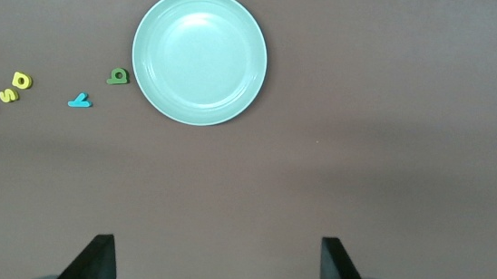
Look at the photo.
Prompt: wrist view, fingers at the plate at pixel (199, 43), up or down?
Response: up

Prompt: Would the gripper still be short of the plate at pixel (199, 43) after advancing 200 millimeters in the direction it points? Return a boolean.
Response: true

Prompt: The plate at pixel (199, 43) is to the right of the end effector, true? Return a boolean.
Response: false

